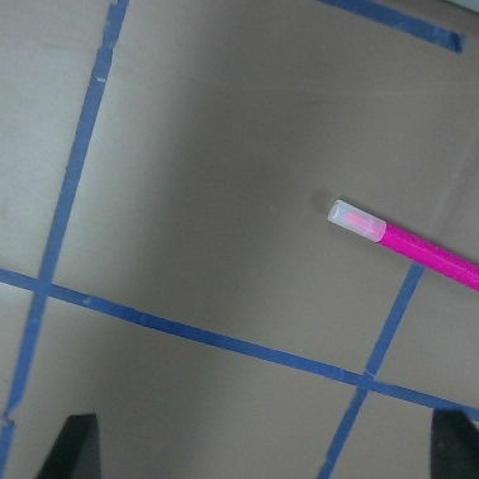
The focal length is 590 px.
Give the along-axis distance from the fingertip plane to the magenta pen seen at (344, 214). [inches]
Close to 10.3 in.

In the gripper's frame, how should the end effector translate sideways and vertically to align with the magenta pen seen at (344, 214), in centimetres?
Shift 7.8 cm right and 3.2 cm up.

